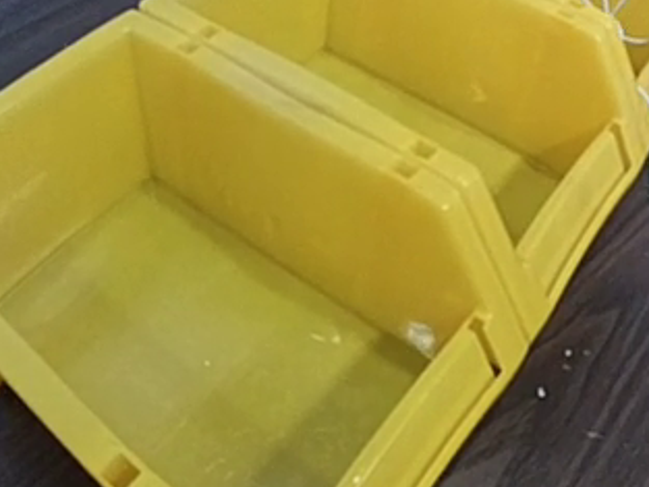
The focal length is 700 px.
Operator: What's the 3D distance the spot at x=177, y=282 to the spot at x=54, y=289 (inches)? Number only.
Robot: 1.9
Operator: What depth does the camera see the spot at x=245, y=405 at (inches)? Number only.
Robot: 9.2
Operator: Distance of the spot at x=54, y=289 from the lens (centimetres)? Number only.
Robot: 25.5
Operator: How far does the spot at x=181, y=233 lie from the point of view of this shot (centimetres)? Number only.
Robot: 27.5
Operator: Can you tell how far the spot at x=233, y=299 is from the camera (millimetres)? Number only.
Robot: 259
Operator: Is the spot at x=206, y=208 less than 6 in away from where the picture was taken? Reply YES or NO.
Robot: NO
